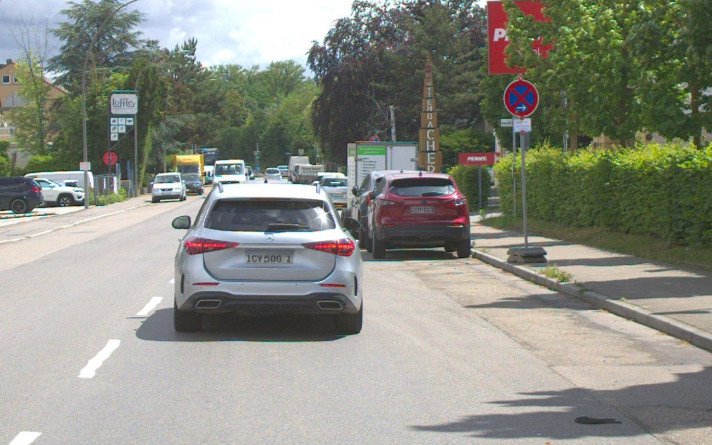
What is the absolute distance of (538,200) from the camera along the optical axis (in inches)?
1937

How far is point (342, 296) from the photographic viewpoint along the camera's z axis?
16698mm

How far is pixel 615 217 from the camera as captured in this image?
39208mm

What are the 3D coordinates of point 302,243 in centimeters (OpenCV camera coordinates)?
(-48, 19, 1684)

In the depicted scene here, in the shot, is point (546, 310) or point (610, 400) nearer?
point (610, 400)

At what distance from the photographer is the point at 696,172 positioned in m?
30.8

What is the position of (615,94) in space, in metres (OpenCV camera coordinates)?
(5.25, -2.56, 38.05)

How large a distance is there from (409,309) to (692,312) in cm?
368

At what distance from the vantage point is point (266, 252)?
16868 millimetres

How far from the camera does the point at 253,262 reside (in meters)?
16.6

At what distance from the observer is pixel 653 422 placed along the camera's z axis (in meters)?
12.0

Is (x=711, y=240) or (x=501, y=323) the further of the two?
(x=711, y=240)

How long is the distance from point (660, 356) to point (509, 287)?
10331mm

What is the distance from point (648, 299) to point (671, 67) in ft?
32.0

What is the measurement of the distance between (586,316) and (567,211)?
951 inches

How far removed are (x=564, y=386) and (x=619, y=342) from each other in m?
3.67

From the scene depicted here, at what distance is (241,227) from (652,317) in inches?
193

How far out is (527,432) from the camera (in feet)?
37.7

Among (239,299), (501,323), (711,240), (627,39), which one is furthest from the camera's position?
(627,39)

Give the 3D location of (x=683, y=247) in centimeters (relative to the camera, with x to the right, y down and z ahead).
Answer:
(547, 41, 3154)

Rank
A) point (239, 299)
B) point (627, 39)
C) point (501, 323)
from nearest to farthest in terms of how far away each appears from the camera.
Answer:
1. point (239, 299)
2. point (501, 323)
3. point (627, 39)

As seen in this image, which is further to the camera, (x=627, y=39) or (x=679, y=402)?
(x=627, y=39)

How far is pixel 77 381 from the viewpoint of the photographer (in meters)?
14.0
